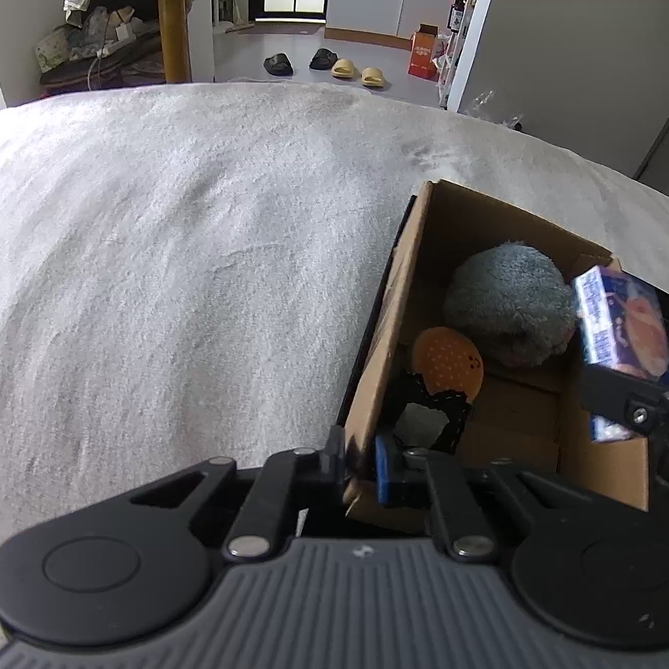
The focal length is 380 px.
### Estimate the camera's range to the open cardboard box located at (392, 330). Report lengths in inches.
5.9 in

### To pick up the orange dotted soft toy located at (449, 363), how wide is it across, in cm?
4.4 cm

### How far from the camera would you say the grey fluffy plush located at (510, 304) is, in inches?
7.9 in

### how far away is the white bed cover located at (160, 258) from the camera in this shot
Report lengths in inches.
11.2 in

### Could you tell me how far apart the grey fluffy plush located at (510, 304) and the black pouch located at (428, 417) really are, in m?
0.078 m

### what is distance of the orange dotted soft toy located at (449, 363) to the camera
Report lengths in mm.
215 mm

